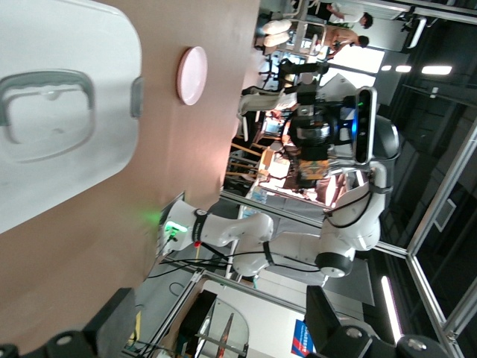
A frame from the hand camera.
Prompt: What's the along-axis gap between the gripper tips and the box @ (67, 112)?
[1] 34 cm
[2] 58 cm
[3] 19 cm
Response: [3] 19 cm

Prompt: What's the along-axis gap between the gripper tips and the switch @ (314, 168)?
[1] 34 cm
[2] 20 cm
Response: [1] 34 cm

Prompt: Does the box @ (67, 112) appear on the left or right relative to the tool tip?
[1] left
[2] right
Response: [1] left

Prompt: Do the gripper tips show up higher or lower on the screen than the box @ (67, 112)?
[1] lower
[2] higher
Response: [1] lower

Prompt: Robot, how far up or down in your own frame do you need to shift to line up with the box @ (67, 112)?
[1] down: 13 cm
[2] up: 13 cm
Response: [2] up: 13 cm

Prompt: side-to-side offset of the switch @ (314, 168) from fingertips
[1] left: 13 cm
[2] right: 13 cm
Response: [2] right: 13 cm

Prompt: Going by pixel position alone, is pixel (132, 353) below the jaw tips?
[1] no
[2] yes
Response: [2] yes

